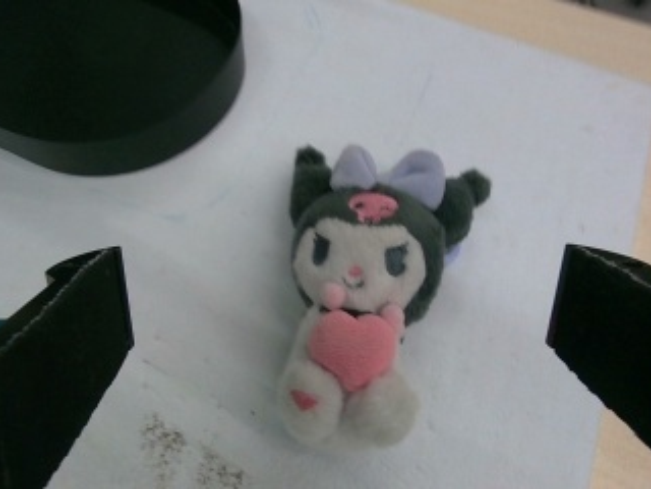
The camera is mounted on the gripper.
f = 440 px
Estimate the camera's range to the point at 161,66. That's 10.2 inches.
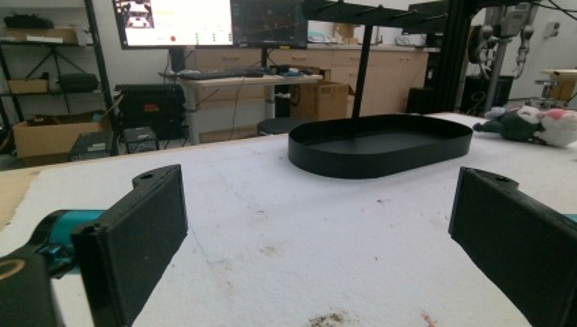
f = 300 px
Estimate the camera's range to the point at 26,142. That's 63.1 inches.
